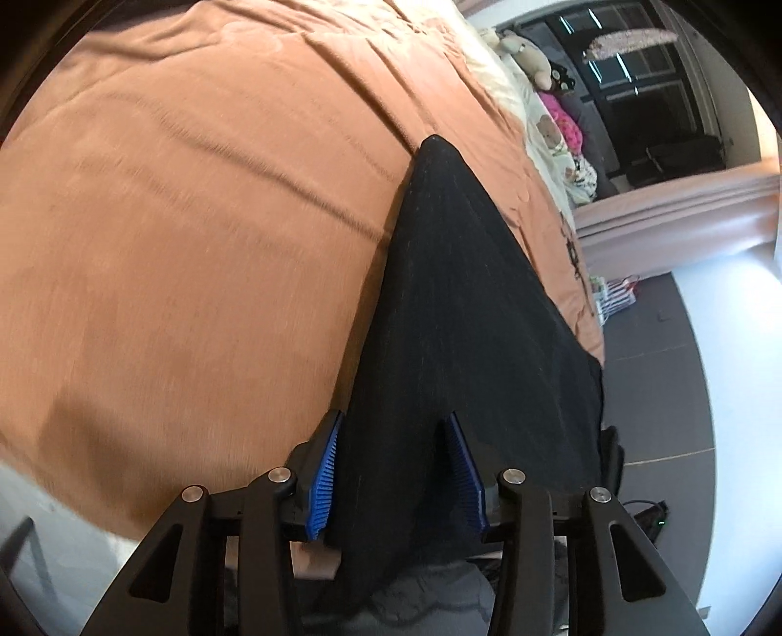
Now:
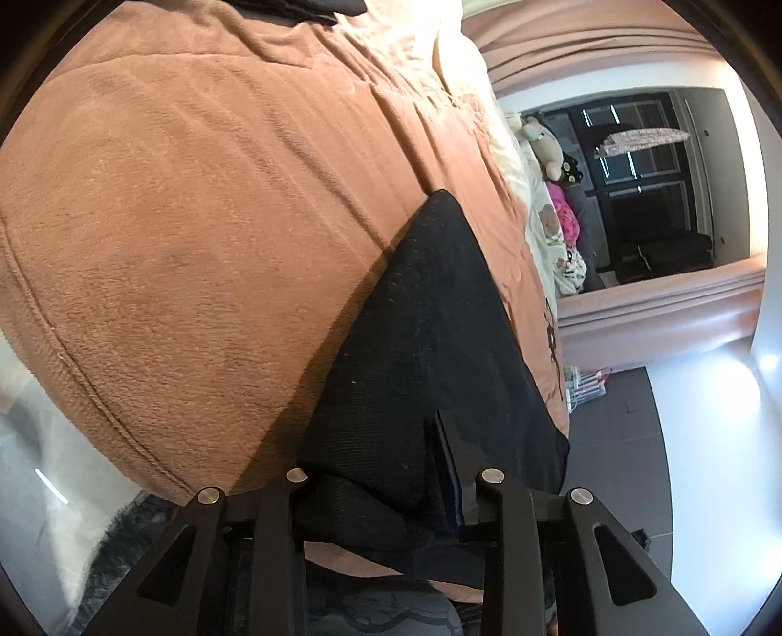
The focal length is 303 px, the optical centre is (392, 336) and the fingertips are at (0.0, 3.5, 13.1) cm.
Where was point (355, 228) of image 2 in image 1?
[302, 209]
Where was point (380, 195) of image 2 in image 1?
[333, 153]
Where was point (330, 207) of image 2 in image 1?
[262, 195]
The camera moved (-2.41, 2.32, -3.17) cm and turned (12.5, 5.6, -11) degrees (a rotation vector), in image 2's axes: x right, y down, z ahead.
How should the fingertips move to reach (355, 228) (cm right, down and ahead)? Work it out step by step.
Match in image 1: (302, 209)
Lens distortion: small
Corrected for the turn = (302, 209) rotated by (-12.5, -5.6, 11) degrees = (295, 262)
Shift in x = 295 - 355 = -60 px
Pixels from centre = 295 - 392 = -97 px
Depth = (focal length * move right - pixels from centre * move ahead) / shift = (303 * (-2.41) - (-97) * (-3.17)) / (-60) = (-730.23 - 307.49) / (-60) = -1037.72 / (-60) = 17.3 cm
Right of the camera ~ -2.2 cm
Down from the camera ~ -6.5 cm
From the fingertips = (right, down, depth) - fingertips = (-2.2, -6.5, 17.3) - (0.0, 3.5, 13.1) = (-2.2, -10.0, 4.2) cm
Is that point where the fingertips would close? no
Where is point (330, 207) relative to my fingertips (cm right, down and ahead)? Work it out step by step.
Match in image 1: (262, 195)
Lens distortion: too large to triangulate
Depth ~ 14.8 cm
Right of the camera ~ -3.3 cm
Down from the camera ~ -6.9 cm
From the fingertips = (right, down, depth) - fingertips = (-3.3, -6.9, 14.8) - (0.0, 3.5, 13.1) = (-3.3, -10.4, 1.7) cm
Is that point where the fingertips would close? no
